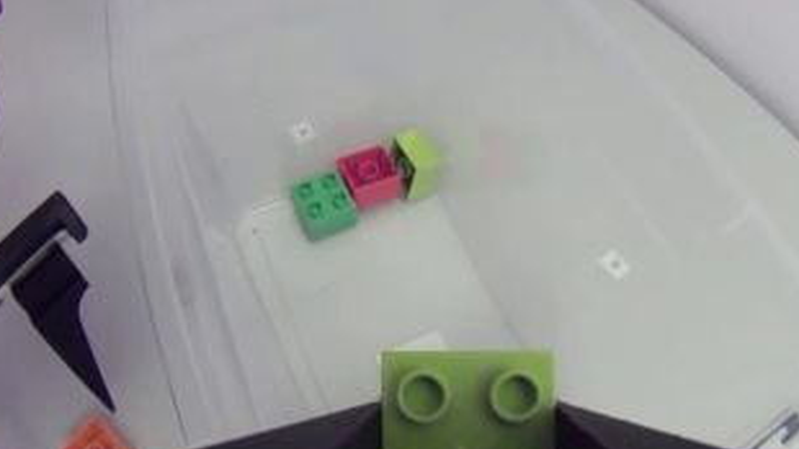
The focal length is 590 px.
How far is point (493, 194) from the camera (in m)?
0.32
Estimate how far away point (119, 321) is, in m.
0.30
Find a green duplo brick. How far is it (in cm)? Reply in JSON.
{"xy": [416, 158], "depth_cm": 35.1}
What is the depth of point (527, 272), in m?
0.31
